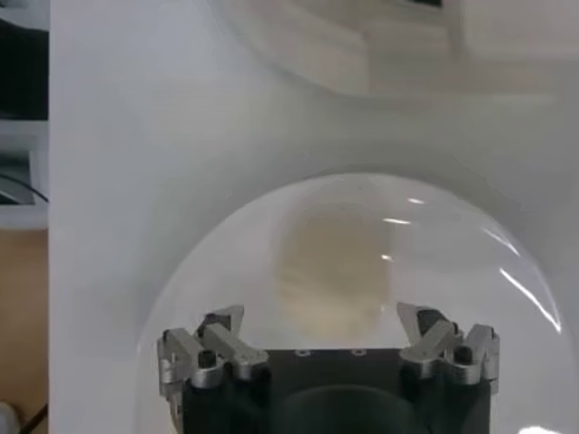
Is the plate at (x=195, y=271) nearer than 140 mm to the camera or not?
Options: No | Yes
No
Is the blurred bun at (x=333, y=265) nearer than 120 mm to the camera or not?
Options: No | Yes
No
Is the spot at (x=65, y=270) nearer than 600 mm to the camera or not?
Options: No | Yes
Yes
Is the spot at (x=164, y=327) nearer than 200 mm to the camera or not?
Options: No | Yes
No
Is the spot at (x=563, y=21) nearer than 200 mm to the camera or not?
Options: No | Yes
No
